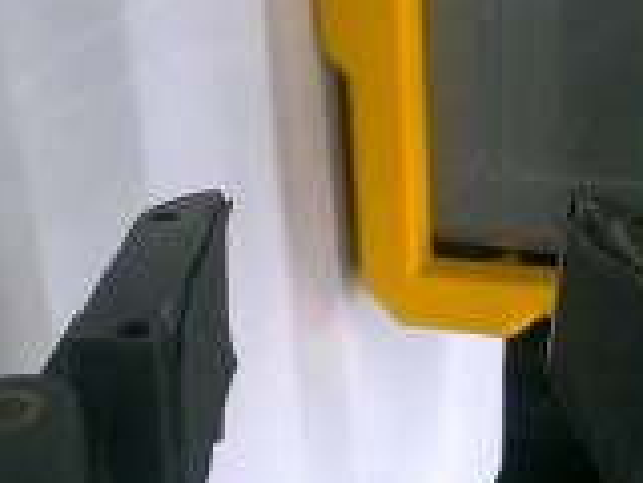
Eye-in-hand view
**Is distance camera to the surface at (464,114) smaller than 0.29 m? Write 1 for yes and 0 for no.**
1

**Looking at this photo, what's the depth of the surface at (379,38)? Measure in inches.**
8.6 in

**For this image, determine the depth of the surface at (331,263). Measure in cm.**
24.8 cm

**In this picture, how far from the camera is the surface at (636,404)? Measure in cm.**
8.3 cm

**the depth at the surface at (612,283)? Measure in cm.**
9.0 cm

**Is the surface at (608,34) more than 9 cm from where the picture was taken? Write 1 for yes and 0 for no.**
1

